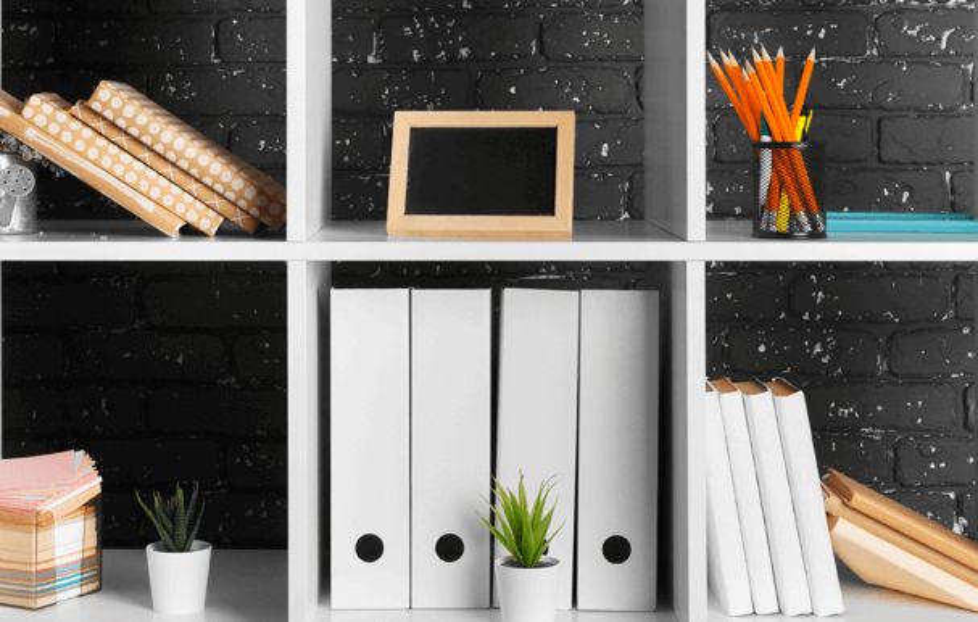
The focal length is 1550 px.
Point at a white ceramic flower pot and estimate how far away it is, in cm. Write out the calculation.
Pixel: (179, 577)
Endpoints: (173, 613), (194, 540)
Size in the image = √((194 - 173)² + (613 - 540)²) = 76 px
Physical size ≈ 7.7 cm
Distance from the camera = focal length × physical size / size in the image = 1550 × 7.7 / 76 = 157.0 cm
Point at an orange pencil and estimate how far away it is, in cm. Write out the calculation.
Pixel: (779, 155)
Endpoints: (750, 63), (806, 229)
Size in the image = √((806 - 750)² + (229 - 63)²) = 175 px
Physical size ≈ 17.4 cm
Distance from the camera = focal length × physical size / size in the image = 1550 × 17.4 / 175 = 154.1 cm
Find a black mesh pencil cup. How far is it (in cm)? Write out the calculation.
Pixel: (790, 189)
Endpoints: (788, 142), (790, 237)
Size in the image = √((790 - 788)² + (237 - 142)²) = 95 px
Physical size ≈ 9.4 cm
Distance from the camera = focal length × physical size / size in the image = 1550 × 9.4 / 95 = 153.4 cm
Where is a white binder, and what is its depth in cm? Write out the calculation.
Pixel: (619, 450)
Endpoints: (616, 608), (619, 292)
Size in the image = √((619 - 616)² + (608 - 292)²) = 316 px
Physical size ≈ 31.9 cm
Distance from the camera = focal length × physical size / size in the image = 1550 × 31.9 / 316 = 156.5 cm
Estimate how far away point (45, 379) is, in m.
1.943
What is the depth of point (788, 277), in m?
1.923
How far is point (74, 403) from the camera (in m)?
1.946
